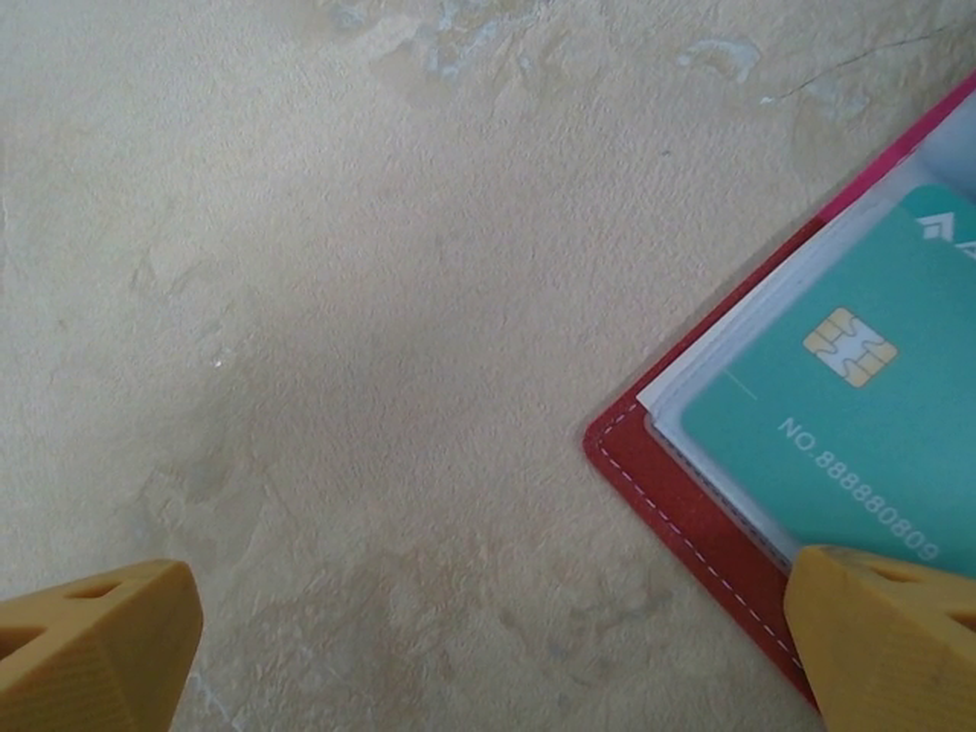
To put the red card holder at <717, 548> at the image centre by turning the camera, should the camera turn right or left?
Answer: Right
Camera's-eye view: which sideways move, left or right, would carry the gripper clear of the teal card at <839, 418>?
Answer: Left
